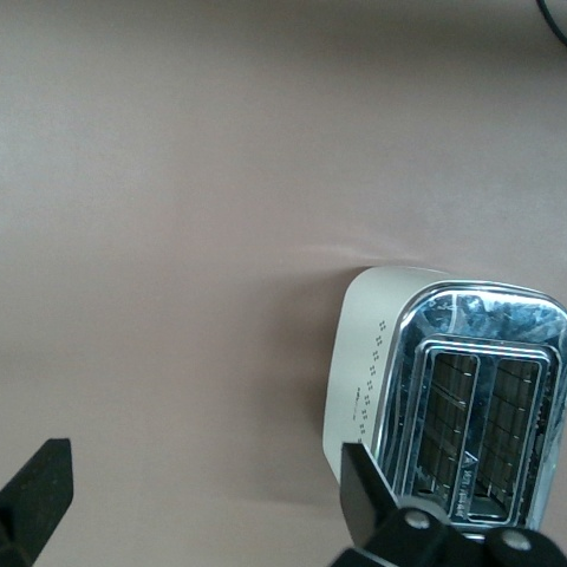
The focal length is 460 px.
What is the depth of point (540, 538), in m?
0.10
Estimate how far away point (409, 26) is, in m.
0.49
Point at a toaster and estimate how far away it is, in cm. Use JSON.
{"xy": [451, 371], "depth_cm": 38.7}
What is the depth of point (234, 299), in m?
0.52
